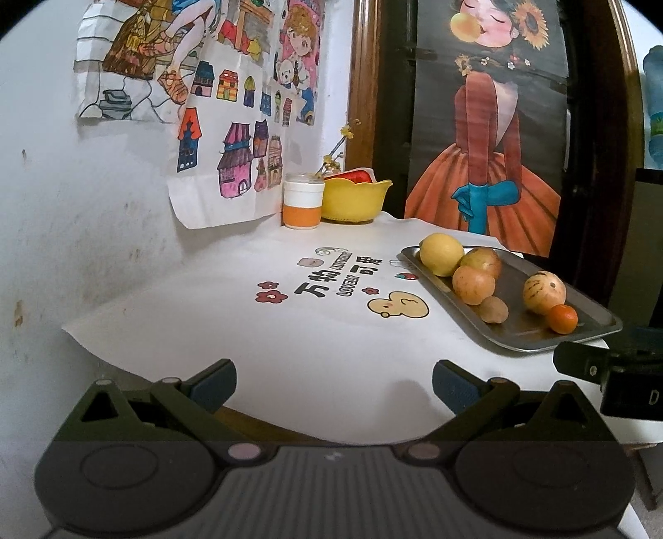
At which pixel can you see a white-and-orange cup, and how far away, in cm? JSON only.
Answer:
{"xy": [301, 206], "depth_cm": 58.7}

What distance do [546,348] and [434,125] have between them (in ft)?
3.067

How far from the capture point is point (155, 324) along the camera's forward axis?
0.721 feet

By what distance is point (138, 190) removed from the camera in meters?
0.259

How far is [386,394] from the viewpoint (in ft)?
0.582

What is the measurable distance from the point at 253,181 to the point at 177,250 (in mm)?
184

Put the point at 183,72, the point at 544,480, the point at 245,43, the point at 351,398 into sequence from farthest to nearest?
the point at 245,43
the point at 183,72
the point at 351,398
the point at 544,480

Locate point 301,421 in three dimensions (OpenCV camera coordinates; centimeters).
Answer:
(-1.7, 7.1, 15.2)

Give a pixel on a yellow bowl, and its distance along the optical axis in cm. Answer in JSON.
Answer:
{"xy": [356, 200], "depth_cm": 64.4}

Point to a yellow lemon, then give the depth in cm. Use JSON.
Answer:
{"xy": [441, 253], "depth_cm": 36.8}

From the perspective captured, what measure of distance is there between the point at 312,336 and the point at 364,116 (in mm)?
733

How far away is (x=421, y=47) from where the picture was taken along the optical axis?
797 mm

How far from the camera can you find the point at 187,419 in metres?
0.066

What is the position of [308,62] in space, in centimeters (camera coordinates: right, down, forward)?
(-6.0, -53.1, 57.9)

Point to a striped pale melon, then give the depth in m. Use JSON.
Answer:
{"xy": [543, 292], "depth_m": 0.267}

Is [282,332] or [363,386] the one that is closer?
[363,386]

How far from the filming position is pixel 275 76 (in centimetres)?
46.3

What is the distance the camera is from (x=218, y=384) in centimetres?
11.4

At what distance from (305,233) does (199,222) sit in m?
0.258

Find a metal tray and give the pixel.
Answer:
(522, 337)

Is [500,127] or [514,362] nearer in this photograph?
[514,362]

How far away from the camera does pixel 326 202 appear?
66.0cm
